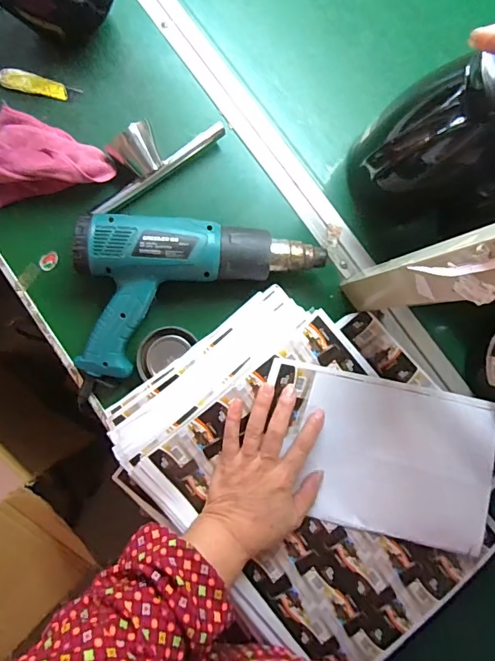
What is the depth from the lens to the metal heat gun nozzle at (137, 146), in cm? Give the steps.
Opposite edges: (122, 132), (156, 172)
True size across the line of sight ≈ 6.3 cm
Size in the image = sqrt((156 - 122)^2 + (172 - 132)^2) = 52 px
Focal length ≈ 440 px
Distance from the camera = focal length * true size / size in the image = 440 * 6.3 / 52 = 53.3 cm
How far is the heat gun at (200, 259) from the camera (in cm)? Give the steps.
Opposite edges: (73, 248), (326, 262)
True size across the line of sight ≈ 28.4 cm
Size in the image = sqrt((326 - 73)^2 + (262 - 248)^2) = 253 px
Distance from the camera = focal length * true size / size in the image = 440 * 28.4 / 253 = 49.4 cm
